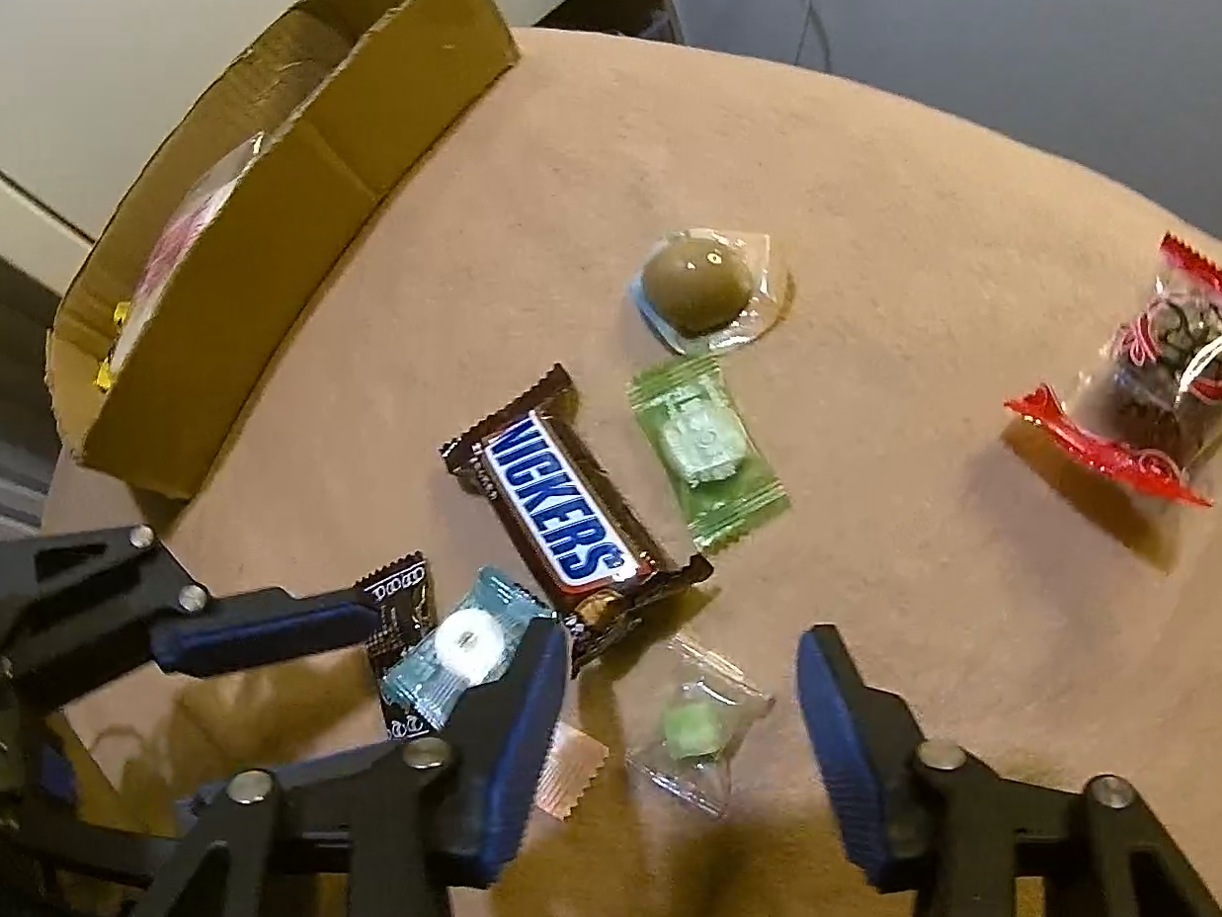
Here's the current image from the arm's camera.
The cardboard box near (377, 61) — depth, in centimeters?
16.9 centimeters

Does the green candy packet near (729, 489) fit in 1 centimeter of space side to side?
No

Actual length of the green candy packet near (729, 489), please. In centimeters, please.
4.8 centimeters

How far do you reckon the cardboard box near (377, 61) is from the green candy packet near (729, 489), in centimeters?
20.7 centimeters

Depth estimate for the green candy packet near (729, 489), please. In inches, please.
5.8 inches

